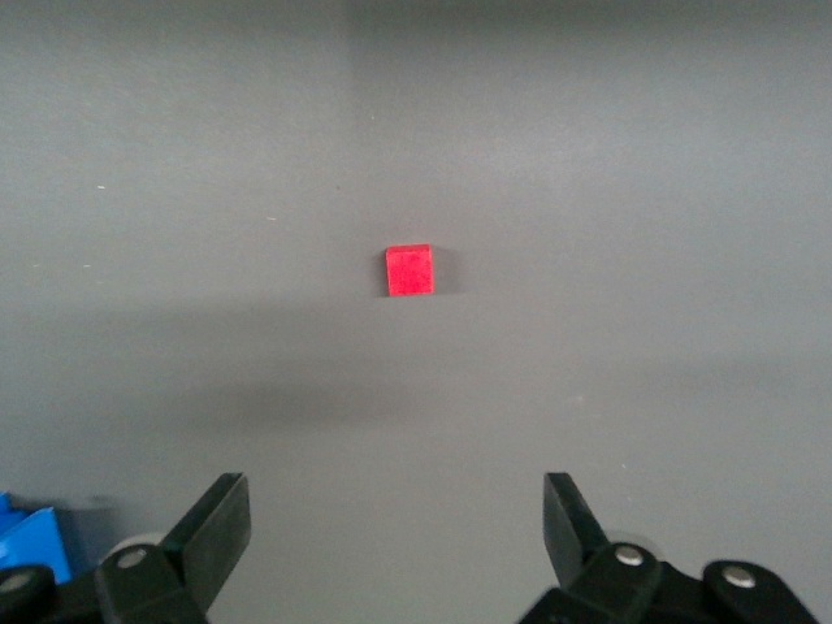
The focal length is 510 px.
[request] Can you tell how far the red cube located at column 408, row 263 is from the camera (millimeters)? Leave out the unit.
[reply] 403
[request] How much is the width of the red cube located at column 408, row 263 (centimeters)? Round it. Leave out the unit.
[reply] 4
